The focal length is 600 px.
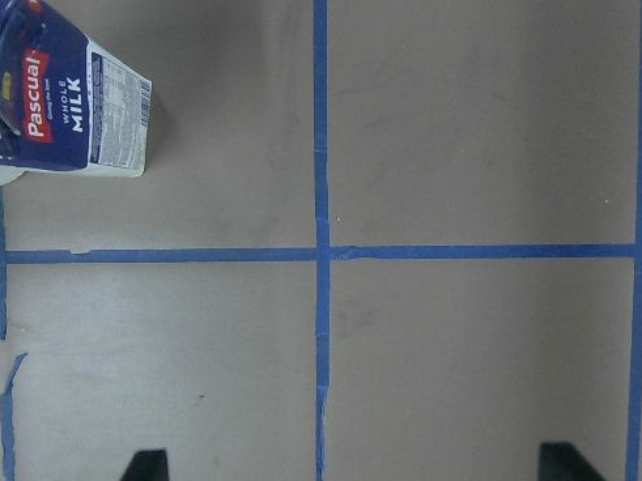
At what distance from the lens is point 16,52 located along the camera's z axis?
265mm

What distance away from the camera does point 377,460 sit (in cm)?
47.0

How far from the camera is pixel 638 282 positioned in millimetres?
460

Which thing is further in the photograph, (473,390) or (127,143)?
(473,390)

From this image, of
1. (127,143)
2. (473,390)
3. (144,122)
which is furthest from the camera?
(473,390)

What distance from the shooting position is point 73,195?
0.450 metres

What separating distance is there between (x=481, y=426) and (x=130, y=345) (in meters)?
0.277

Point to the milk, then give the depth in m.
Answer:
(28, 103), 0.278 m

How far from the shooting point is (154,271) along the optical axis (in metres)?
0.456

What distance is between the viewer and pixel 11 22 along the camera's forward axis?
0.260 meters

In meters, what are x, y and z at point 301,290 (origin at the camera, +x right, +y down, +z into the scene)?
(-0.015, 0.038, 0.458)

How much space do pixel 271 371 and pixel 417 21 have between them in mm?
283

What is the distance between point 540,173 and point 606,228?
0.065m

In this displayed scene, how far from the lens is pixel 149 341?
46.1 centimetres

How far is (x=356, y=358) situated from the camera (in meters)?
0.463

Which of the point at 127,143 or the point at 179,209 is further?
the point at 179,209

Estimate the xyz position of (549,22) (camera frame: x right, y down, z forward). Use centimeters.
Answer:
(16.7, -15.9, 44.2)

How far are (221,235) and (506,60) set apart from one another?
0.247 meters
